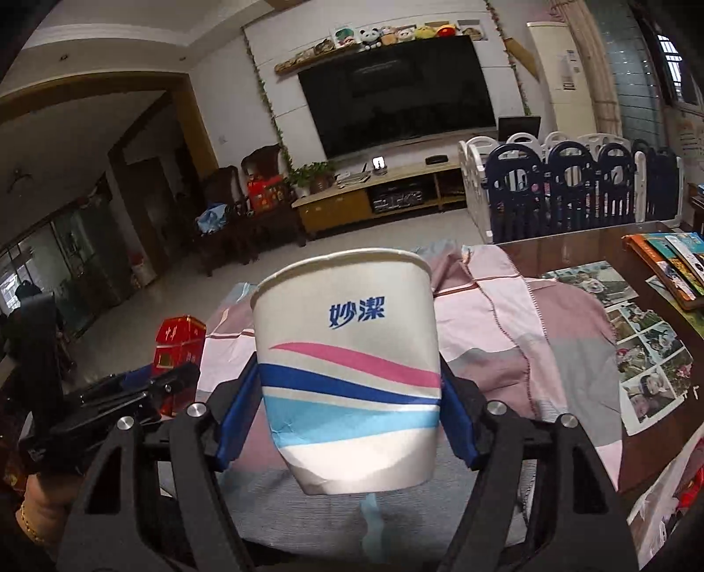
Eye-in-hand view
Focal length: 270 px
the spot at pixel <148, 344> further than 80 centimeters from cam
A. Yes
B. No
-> A
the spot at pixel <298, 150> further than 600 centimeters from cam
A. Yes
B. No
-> B
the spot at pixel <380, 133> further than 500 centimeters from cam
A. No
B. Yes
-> A
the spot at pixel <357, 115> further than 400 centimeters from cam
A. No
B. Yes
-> A
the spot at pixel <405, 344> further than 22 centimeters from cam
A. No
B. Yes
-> A
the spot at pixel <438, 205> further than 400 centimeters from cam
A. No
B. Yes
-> A
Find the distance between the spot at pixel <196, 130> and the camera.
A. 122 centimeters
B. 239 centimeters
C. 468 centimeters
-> B
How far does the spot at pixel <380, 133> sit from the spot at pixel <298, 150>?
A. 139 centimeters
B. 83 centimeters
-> B
